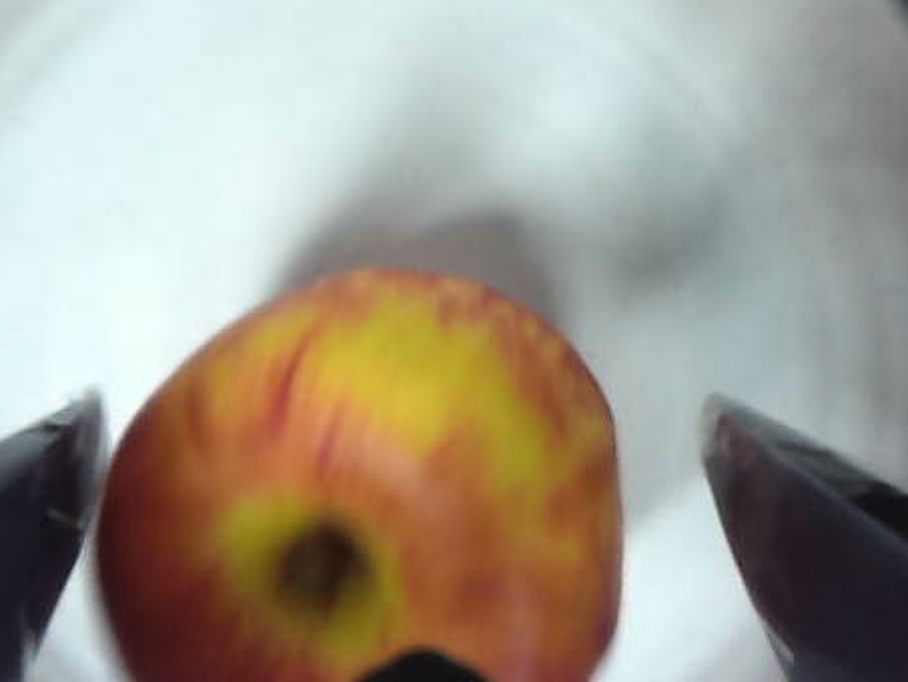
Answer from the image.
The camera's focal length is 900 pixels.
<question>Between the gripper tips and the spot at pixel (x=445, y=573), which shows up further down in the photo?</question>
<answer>The spot at pixel (x=445, y=573).</answer>
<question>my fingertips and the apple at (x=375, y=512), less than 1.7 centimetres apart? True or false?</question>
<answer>False.</answer>
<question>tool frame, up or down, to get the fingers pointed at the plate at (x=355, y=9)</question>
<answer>Up.</answer>
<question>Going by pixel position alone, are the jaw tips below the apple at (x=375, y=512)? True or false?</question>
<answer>False.</answer>
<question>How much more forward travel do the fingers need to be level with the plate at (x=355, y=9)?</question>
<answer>Approximately 4.7 centimetres.</answer>
